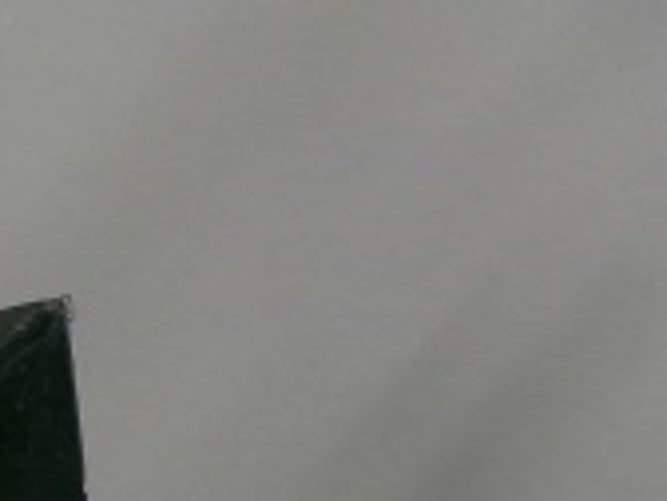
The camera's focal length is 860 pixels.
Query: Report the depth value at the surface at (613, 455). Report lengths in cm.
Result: 17.2 centimeters
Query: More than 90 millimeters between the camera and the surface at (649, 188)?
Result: yes
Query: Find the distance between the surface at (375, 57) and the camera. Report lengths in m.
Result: 0.215 meters
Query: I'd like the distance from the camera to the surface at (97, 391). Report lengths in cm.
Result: 20.6 centimeters
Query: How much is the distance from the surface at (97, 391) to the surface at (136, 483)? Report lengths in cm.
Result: 2.4 centimeters
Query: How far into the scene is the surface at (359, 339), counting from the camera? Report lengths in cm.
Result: 19.3 centimeters
